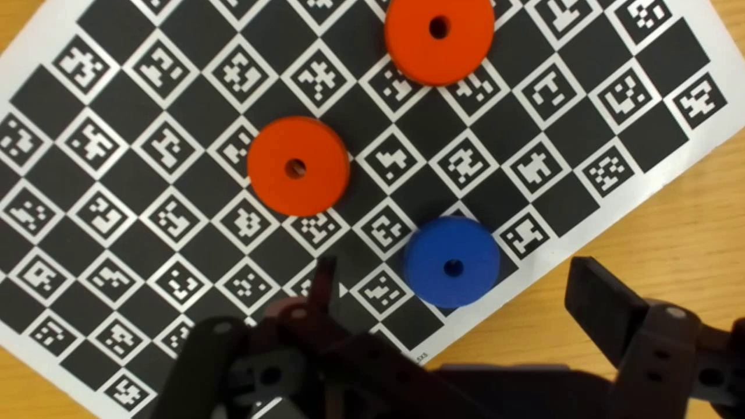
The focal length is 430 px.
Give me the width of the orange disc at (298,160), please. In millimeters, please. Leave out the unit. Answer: 36
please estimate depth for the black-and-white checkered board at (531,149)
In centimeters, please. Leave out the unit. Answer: 16.3
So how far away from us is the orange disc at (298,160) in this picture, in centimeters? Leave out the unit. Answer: 16.0
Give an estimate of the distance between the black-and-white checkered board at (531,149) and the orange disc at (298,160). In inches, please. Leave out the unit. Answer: 3.5
